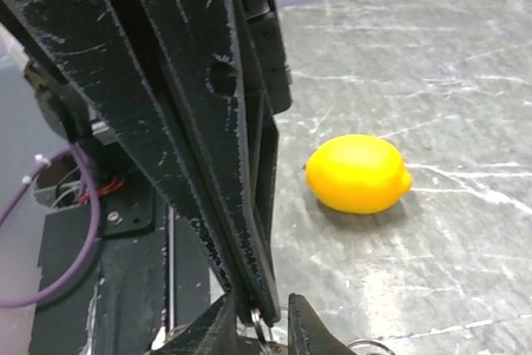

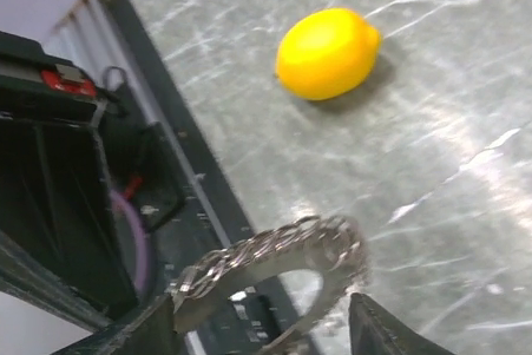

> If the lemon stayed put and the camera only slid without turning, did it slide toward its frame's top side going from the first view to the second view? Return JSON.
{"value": "no"}
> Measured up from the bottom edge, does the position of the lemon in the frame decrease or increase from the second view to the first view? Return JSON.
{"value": "decrease"}
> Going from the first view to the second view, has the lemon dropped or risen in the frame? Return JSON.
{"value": "risen"}
